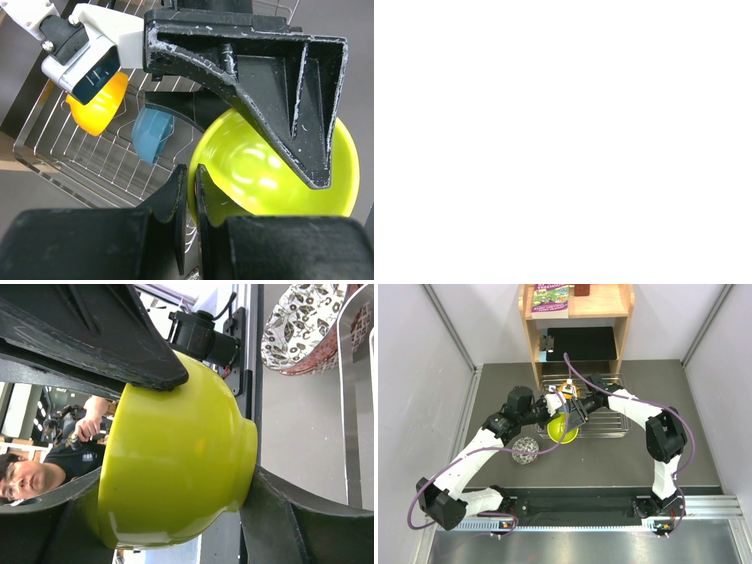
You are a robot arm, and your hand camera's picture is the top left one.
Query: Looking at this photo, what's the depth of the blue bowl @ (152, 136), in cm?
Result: 31.0
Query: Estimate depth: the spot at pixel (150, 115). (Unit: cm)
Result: 31.2
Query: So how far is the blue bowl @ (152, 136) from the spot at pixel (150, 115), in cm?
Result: 3.0
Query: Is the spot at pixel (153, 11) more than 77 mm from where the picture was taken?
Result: yes
